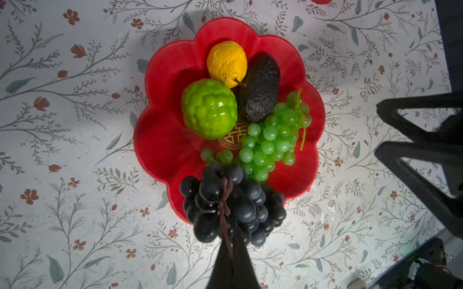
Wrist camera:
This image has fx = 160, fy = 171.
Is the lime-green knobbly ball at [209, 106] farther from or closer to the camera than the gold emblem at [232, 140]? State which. Closer
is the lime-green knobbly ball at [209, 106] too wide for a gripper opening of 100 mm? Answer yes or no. No
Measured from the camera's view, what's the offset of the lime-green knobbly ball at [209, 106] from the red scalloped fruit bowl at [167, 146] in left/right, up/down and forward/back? Right by 59 mm; up by 40 mm; back by 34 mm
